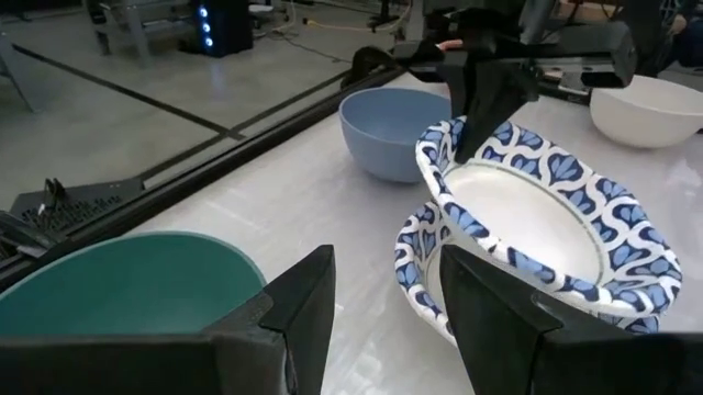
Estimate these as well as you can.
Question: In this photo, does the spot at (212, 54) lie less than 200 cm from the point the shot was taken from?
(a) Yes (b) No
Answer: (b)

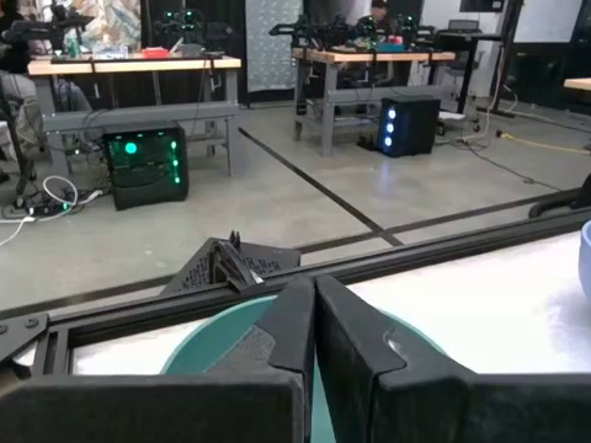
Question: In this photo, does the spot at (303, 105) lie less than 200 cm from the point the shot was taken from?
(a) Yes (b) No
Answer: (b)

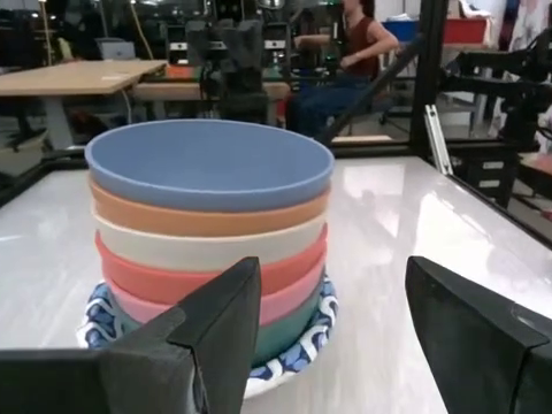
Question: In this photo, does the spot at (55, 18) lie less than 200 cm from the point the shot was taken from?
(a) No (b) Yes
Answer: (a)

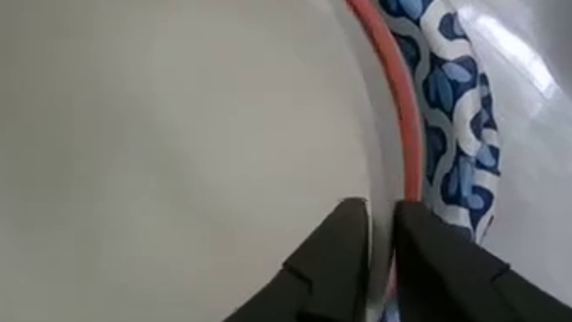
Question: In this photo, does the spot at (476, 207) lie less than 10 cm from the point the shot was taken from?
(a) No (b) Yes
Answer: (a)

